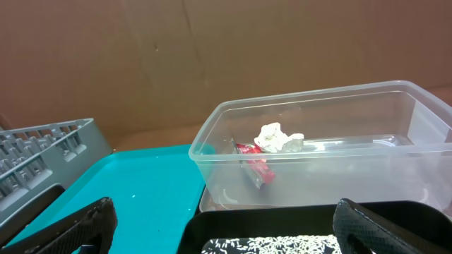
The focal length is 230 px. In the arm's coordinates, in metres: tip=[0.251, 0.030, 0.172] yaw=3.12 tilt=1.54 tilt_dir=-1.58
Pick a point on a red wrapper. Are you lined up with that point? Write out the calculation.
Red wrapper: at (258, 165)
Where the gripper would land if it went straight down: below the image
Gap right in the image ≈ 0.019 m
Gap up in the image ≈ 0.160 m
Image right, in the arm's axes = (cos(yaw), sin(yaw)) = (cos(3.12), sin(3.12)) = (-1.000, 0.022)
Image up, in the arm's axes = (-sin(yaw), cos(yaw)) = (-0.022, -1.000)
Move = gap right · image right + gap up · image up = 0.019 · (-1.000, 0.022) + 0.160 · (-0.022, -1.000) = (-0.023, -0.160) m
Goal = tip + move = (0.251, 0.030) + (-0.023, -0.160) = (0.228, -0.130) m
Length of the move = √((-0.023)² + (-0.160)²) = 0.162 m
Lined up (within 0.02 m)? 0.162 ≥ 0.02, so no
